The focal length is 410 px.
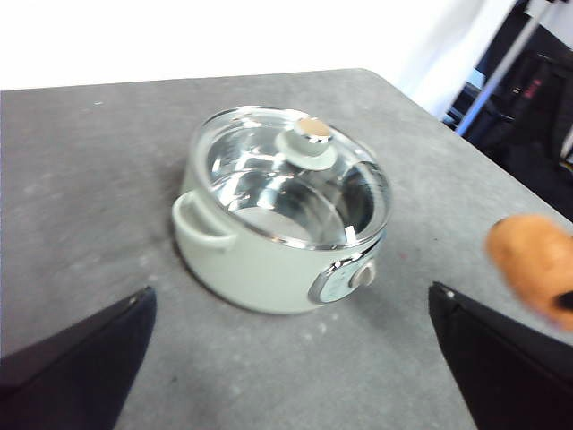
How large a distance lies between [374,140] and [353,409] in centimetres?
56.5

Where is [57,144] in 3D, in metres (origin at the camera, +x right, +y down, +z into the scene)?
(-0.332, -0.100, 0.577)

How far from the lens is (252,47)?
0.855m

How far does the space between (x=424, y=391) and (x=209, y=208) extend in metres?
0.321

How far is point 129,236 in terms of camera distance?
504 mm

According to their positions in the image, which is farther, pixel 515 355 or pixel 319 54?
pixel 319 54

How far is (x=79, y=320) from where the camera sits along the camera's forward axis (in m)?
0.413

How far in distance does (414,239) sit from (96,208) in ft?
1.540

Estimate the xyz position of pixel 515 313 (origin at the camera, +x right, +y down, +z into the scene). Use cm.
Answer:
(32.9, 14.6, 60.5)

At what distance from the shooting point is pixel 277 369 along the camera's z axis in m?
0.436

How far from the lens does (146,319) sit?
4.78 inches

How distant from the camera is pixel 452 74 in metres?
1.478

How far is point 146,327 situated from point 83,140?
1.855 feet

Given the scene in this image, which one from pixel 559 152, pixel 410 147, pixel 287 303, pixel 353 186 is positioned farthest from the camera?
pixel 559 152

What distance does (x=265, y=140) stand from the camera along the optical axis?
20.58 inches

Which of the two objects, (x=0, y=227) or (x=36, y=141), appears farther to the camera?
(x=36, y=141)

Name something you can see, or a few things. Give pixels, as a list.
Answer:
- lid (291, 175)

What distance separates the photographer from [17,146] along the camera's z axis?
0.553 metres
